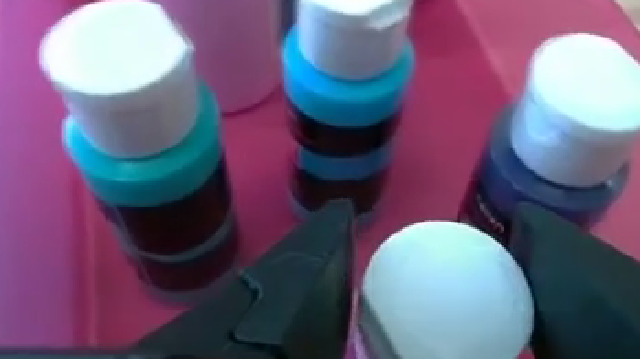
estimated depth of the bottle @ (552, 163) = 127 millimetres
estimated width of the white cap @ (112, 52) = 26 millimetres
the white cap @ (112, 52) distance from lens = 117 millimetres
